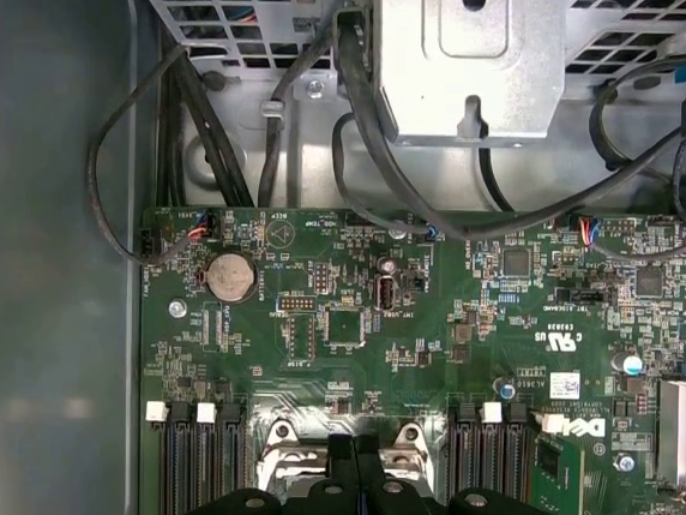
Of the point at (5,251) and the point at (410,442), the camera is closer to the point at (5,251).
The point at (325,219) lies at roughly twenty-one centimetres from the camera.
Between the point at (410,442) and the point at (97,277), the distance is fourteen centimetres.
